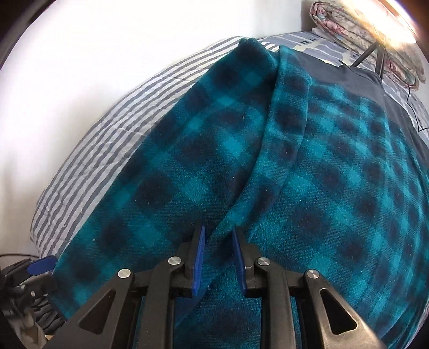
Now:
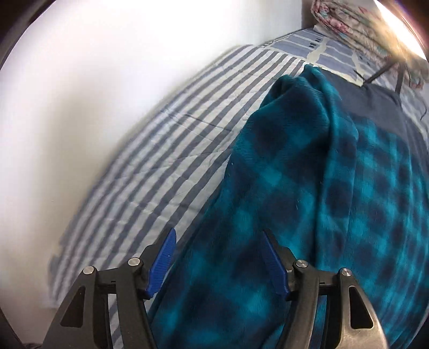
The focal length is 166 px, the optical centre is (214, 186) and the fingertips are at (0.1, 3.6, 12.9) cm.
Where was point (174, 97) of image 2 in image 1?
[169, 67]
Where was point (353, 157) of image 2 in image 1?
[304, 91]
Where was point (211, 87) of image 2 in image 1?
[199, 62]
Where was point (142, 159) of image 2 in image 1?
[136, 103]
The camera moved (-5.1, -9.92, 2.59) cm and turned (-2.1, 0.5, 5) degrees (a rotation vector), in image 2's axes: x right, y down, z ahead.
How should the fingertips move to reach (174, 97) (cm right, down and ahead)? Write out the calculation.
In image 1: (169, 67)
Lens distortion: too large to triangulate
Depth by eye ≈ 22.7 cm
Right of the camera ≈ -6.2 cm
Down from the camera ≈ -14.0 cm
Offset = (right, down, depth) − fingertips = (-6.2, -14.0, 22.7) − (0.1, 3.6, 12.9) = (-6.3, -17.6, 9.8) cm
Between the fingers? no
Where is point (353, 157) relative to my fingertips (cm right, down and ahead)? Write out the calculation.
In image 1: (304, 91)
Lens distortion: too large to triangulate
Depth by eye ≈ 14.2 cm
Right of the camera ≈ 16.4 cm
Down from the camera ≈ -3.5 cm
Offset = (right, down, depth) − fingertips = (16.4, -3.5, 14.2) − (0.1, 3.6, 12.9) = (16.3, -7.1, 1.3) cm
Between the fingers? no
